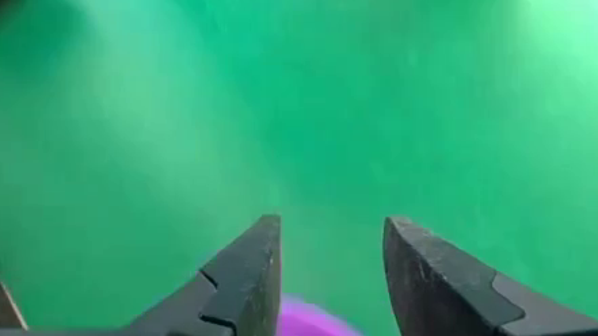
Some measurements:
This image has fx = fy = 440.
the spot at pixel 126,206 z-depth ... 392 mm.
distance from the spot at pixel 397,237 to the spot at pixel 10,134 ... 457 mm.
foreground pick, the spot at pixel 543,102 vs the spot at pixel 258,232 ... The spot at pixel 258,232.
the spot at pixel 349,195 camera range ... 374 mm.
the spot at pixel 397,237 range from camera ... 93 mm.
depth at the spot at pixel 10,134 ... 430 mm.
